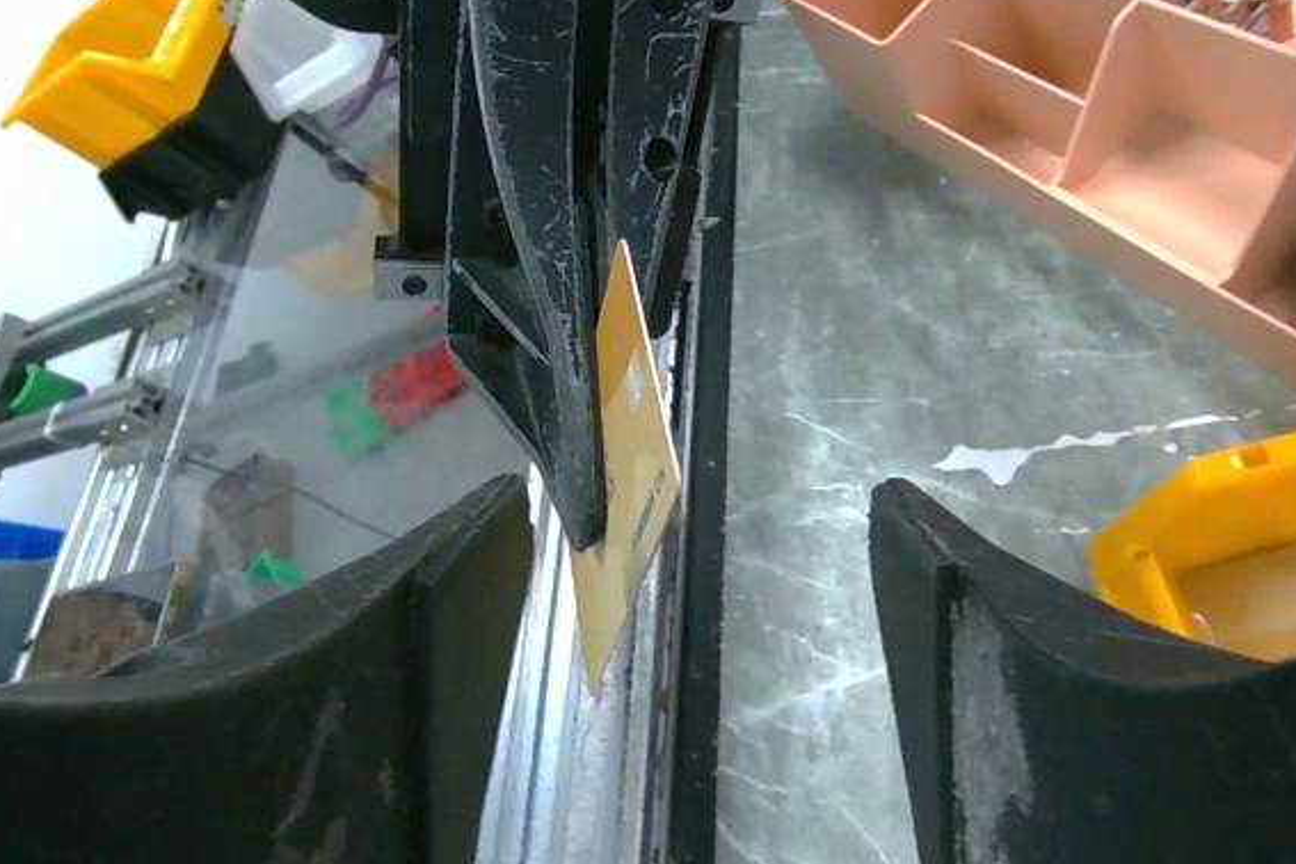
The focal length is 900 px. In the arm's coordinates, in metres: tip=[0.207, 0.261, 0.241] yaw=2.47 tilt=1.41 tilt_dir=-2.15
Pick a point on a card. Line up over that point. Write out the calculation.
Card: at (643, 485)
Going straight down, the gripper lands at: (716, 483)
Gap right in the picture ~ -0.009 m
Gap up in the picture ~ -0.001 m
Picture right, in the arm's axes = (cos(yaw), sin(yaw)) = (cos(2.47), sin(2.47)) = (-0.783, 0.622)
Picture up, in the arm's axes = (-sin(yaw), cos(yaw)) = (-0.622, -0.783)
Move = gap right * picture right + gap up * picture up = -0.009 * (-0.783, 0.622) + (-0.001) * (-0.622, -0.783) = (0.008, -0.005) m
Target = tip + move = (0.207, 0.261) + (0.008, -0.005) = (0.215, 0.256) m
Length of the move = sqrt(0.008**2 + (-0.005)**2) = 0.009 m
Lined up already (within 0.02 m)? 0.009 < 0.02, so yes
